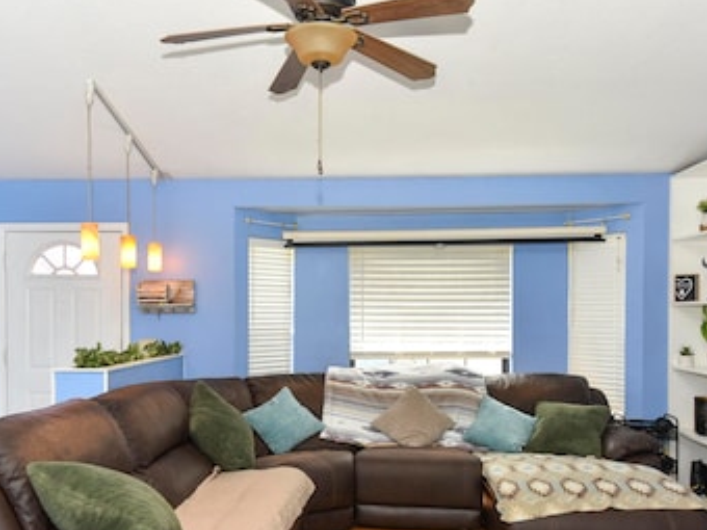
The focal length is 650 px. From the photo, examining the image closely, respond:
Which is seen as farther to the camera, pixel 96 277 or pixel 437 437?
pixel 96 277

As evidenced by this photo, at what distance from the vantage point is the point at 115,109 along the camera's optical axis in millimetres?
4191

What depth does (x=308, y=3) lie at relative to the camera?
2.26 meters

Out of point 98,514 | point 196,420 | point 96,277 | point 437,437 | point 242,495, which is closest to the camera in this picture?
point 98,514

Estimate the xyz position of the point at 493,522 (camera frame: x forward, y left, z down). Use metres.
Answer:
(3.69, -0.80, 1.50)

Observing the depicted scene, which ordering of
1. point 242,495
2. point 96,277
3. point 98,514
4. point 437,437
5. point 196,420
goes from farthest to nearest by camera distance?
point 96,277 > point 437,437 > point 196,420 > point 242,495 > point 98,514

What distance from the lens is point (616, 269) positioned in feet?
17.3

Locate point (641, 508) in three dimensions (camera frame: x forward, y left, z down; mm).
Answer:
(3307, -1451, 1247)

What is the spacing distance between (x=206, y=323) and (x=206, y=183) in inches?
44.8

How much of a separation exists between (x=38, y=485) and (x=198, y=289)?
3289 millimetres

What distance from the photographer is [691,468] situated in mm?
4810

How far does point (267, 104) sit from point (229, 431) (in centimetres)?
206

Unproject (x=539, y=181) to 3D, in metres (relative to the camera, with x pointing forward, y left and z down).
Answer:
(5.30, -1.43, -0.62)

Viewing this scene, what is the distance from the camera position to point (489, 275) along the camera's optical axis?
575 centimetres

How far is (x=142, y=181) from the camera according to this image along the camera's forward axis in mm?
5250

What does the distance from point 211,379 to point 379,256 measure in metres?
1.97

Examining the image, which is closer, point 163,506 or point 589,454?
point 163,506

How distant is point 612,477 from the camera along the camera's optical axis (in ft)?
11.4

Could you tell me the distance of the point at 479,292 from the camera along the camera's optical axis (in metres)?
5.74

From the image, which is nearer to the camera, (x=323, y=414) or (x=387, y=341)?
(x=323, y=414)

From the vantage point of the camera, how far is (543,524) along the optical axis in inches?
128

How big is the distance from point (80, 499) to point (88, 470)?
0.40 ft

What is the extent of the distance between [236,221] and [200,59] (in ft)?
5.85
